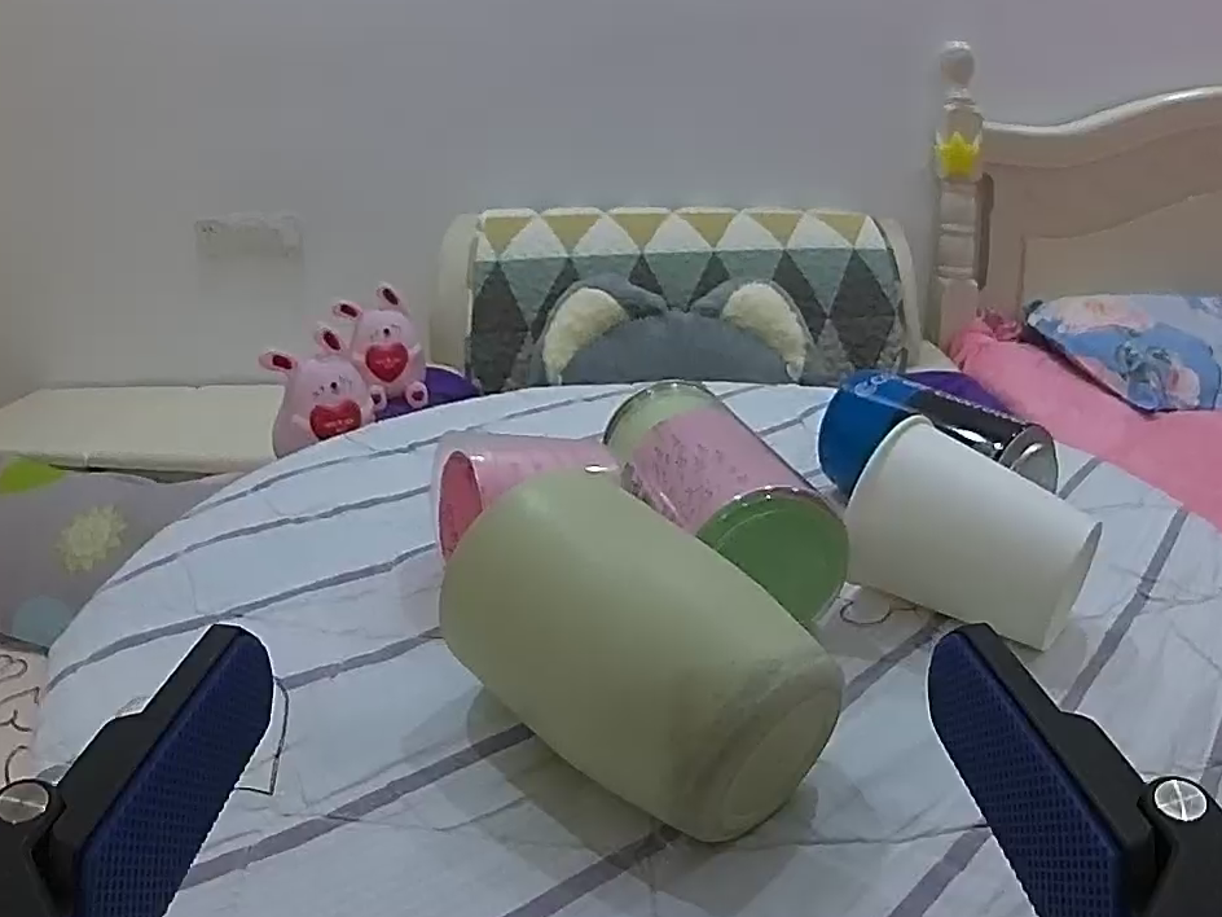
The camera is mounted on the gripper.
**If a tool sweeps the white paper cup at (970, 540) rightward in the camera image, does the white paper cup at (970, 540) get closer to the pink-and-green cup at (737, 501)?**
No

**If the pale green cup at (633, 659) is towed to the left on screen, is it being pulled toward the white paper cup at (970, 540)?**
No

**Imagine looking back at the camera from the far side of the scene. Would the white nightstand at (122, 430) be on your left or right compared to the pale green cup at (633, 659)?**
Right

**Scanning this photo from top to bottom, which do you reach first, the pale green cup at (633, 659) or the pink-and-green cup at (737, 501)?**
The pink-and-green cup

**Should a gripper that must stay clear of the pink-and-green cup at (737, 501) avoid moving left from the white nightstand at (122, 430), as seen by the camera?**
No

